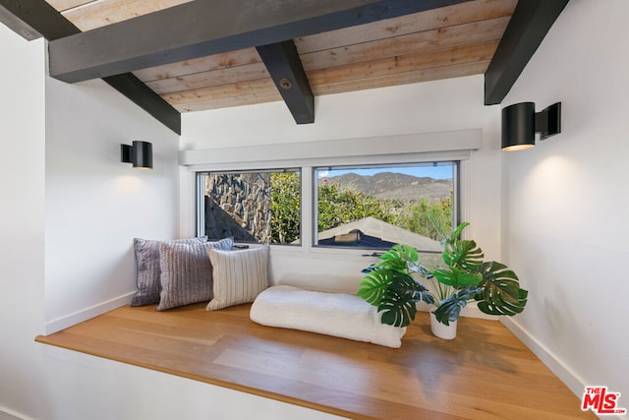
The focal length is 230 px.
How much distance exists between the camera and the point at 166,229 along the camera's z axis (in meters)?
1.93

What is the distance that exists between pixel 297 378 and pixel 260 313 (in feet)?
1.58

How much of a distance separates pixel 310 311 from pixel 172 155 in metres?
1.70

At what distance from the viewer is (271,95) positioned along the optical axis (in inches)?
68.7

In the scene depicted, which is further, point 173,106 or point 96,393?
point 173,106

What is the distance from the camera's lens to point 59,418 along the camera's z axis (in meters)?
1.25

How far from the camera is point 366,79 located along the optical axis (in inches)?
60.2

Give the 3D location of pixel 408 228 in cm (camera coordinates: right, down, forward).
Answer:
(67, 13, 166)

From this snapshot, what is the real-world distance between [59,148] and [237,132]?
103 centimetres

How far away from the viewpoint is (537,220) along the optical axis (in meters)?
1.12

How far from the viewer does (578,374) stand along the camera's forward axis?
0.89 m

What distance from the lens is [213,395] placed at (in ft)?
3.21

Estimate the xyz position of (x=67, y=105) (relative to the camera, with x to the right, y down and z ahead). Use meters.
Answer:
(-1.41, -0.60, 1.32)

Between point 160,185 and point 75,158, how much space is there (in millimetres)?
558

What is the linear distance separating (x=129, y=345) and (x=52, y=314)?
0.52 metres

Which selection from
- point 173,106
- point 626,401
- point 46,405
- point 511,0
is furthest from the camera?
point 173,106

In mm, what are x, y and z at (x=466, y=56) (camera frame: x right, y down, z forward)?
(878, -887, 1338)

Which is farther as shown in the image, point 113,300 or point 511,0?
point 113,300

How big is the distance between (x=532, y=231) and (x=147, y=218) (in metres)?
2.45

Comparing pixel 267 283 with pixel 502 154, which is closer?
pixel 502 154

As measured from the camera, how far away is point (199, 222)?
2.10 m

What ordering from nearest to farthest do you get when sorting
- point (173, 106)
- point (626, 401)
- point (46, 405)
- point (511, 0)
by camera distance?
point (626, 401) < point (511, 0) < point (46, 405) < point (173, 106)

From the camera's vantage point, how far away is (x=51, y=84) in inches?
49.6
